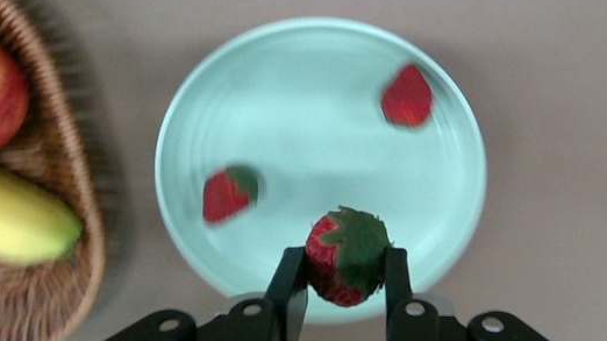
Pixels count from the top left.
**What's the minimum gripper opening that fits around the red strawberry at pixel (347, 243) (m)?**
approx. 0.026 metres

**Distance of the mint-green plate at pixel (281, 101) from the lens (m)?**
approx. 0.277 metres

